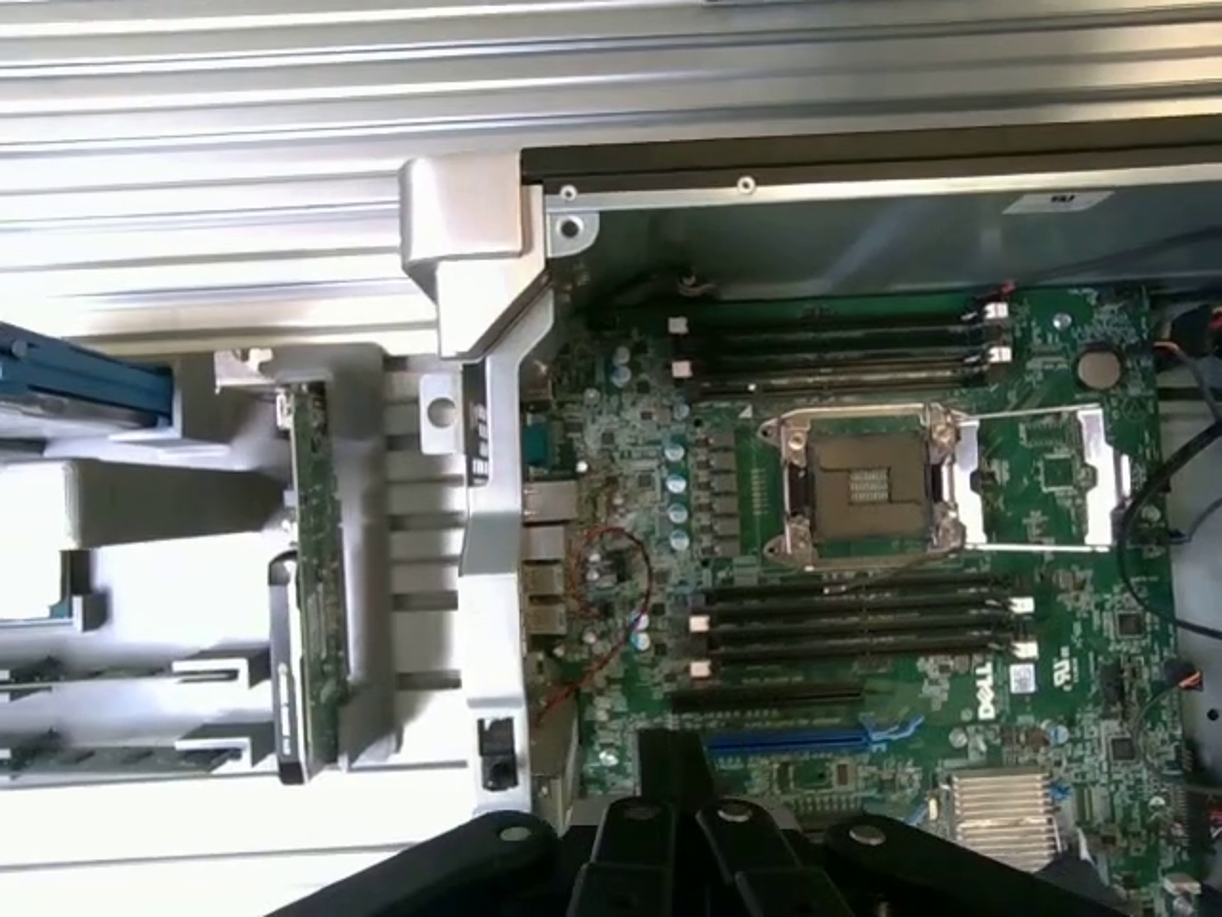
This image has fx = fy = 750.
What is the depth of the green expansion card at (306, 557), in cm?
30.3
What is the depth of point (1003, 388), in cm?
36.1
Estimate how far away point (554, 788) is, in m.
0.247
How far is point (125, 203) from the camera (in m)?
0.389
